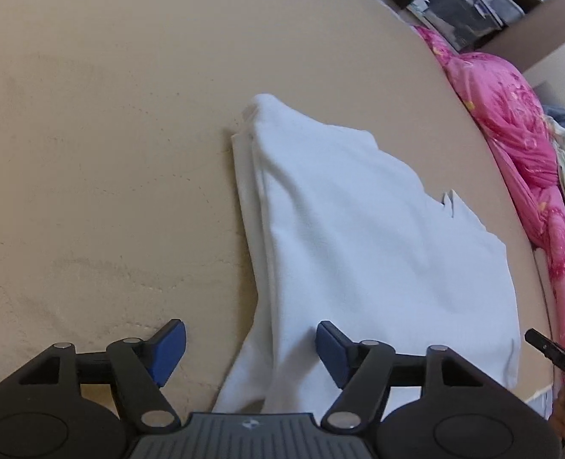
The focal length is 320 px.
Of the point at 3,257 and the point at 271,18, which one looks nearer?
the point at 3,257

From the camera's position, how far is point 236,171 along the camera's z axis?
0.695ft

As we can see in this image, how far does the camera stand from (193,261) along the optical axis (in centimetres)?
18.5

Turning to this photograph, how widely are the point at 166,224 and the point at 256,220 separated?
0.05 m

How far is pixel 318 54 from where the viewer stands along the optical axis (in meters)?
0.42

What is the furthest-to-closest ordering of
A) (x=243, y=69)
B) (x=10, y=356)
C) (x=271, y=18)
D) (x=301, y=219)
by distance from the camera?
(x=271, y=18)
(x=243, y=69)
(x=301, y=219)
(x=10, y=356)

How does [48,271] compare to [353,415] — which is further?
[48,271]

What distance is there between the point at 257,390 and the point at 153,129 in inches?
7.15

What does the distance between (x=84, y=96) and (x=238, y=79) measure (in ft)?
0.48

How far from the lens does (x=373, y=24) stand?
77.2cm

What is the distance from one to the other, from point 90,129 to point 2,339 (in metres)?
0.14

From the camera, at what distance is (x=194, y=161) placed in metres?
0.21

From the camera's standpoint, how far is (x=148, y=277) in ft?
0.54

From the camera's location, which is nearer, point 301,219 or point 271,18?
point 301,219

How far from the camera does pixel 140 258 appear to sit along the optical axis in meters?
0.17

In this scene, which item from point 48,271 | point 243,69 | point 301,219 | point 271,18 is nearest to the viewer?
point 48,271

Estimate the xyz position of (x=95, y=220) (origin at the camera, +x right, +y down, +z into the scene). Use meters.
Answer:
(-0.105, -0.007, 0.159)

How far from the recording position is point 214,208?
0.21 meters

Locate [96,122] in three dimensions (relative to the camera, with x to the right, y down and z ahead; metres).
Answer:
(-0.124, -0.076, 0.182)

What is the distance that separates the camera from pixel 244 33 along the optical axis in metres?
0.33

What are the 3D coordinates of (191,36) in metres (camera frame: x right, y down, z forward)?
(-0.088, -0.202, 0.277)

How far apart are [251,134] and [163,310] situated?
0.409 feet

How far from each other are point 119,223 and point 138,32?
0.20 meters
